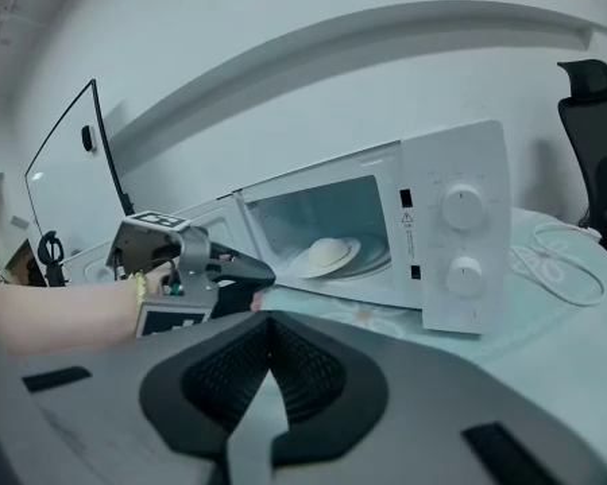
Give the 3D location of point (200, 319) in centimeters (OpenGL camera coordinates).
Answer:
(-7.6, -6.2, -14.2)

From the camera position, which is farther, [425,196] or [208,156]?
[208,156]

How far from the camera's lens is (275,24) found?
1.584 feet

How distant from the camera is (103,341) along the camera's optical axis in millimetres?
110

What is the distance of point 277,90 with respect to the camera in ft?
2.313

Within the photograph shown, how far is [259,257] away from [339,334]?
1.303ft

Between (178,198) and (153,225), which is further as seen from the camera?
(178,198)

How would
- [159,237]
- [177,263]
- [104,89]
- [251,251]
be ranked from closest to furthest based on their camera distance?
[177,263]
[159,237]
[251,251]
[104,89]

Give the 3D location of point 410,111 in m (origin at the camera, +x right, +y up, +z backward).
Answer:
(0.473, 0.523, -0.714)

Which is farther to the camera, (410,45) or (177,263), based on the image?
(410,45)

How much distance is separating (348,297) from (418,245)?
179 millimetres

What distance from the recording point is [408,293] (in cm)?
29.5

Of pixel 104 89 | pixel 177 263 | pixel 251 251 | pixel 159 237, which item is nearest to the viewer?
pixel 177 263

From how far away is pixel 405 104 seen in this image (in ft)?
2.313

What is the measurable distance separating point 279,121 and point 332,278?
695 mm

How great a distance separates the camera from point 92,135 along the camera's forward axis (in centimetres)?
50.1

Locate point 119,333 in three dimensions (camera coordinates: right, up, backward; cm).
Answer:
(-13.8, -7.9, -11.8)

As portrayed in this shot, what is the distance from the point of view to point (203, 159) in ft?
2.712

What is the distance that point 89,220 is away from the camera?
0.676 m

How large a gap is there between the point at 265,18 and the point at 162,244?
2.870ft

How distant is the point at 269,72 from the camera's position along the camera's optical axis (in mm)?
671

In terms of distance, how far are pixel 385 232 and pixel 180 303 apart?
47.2cm

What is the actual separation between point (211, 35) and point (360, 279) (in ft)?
3.204
